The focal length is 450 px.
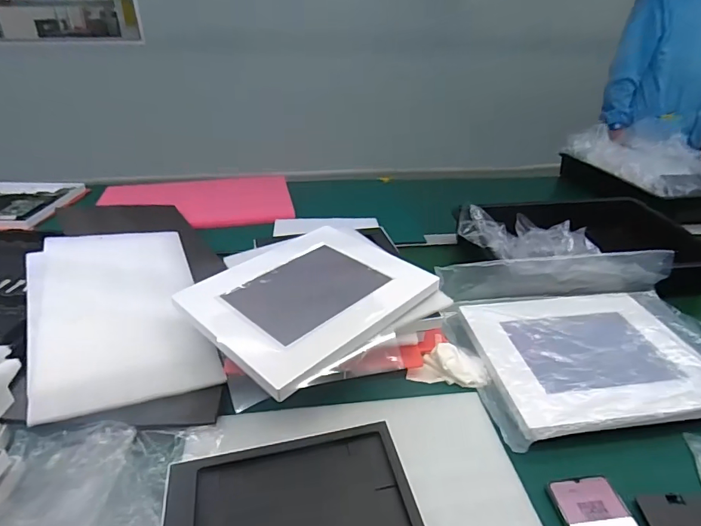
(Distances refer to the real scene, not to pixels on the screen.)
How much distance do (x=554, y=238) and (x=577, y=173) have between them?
569mm

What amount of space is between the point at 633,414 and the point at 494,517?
216mm

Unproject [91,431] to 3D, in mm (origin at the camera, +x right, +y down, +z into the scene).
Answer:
(-298, 194, 511)

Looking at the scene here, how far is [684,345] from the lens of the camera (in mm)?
631

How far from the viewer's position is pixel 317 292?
647mm

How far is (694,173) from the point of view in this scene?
1.042 meters

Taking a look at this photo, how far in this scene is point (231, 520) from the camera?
17.15 inches

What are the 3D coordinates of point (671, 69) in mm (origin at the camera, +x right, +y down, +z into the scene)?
(1091, -658, 1513)

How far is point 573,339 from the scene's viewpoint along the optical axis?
0.656m

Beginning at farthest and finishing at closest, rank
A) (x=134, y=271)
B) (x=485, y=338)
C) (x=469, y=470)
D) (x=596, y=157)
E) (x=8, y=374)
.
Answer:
1. (x=596, y=157)
2. (x=134, y=271)
3. (x=485, y=338)
4. (x=469, y=470)
5. (x=8, y=374)

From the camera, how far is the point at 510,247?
2.556 ft

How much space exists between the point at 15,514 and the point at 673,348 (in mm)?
818

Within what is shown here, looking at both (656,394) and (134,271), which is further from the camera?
(134,271)

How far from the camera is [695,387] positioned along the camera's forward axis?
566 mm

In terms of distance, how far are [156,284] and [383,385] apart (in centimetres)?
39.7

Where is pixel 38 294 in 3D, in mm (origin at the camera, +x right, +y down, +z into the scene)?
(-468, 47, 668)

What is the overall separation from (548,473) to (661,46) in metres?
1.614

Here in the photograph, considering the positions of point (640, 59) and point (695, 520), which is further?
point (640, 59)

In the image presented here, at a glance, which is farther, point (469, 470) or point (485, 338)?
point (485, 338)

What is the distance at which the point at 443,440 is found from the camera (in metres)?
0.538

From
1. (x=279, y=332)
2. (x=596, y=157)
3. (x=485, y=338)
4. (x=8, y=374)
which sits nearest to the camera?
(x=8, y=374)

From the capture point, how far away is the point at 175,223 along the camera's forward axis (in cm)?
95.1

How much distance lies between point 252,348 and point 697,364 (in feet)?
1.922
